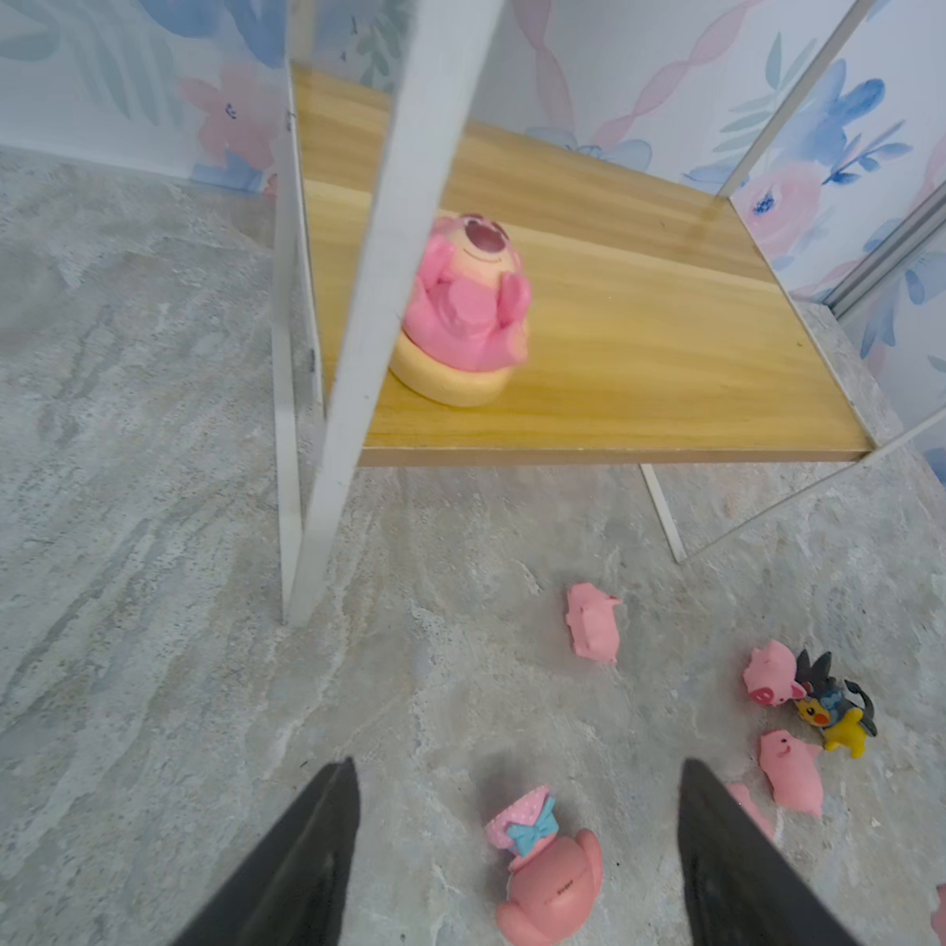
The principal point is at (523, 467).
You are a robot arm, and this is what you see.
Input: Please provide the x, y, z coordinates, in cm, of the blue bow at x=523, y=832 in a frame centered at the closed fingertips of the gripper and aligned with the camera (x right, y down, z forward).
Output: (0.4, 10.7, 15.7)
Input: Find the displacement vector from the gripper fingertips to the pink bear figurine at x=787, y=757, in cm, with components along the camera axes, x right, y down, z forward.
Output: (17.6, 11.7, 24.7)
Input: Find x, y, z, in cm, such that the pink bear toy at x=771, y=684 is at the fingertip point plus (x, y, z) along the camera axes x right, y down, z forward.
Output: (17.5, 8.0, 26.6)
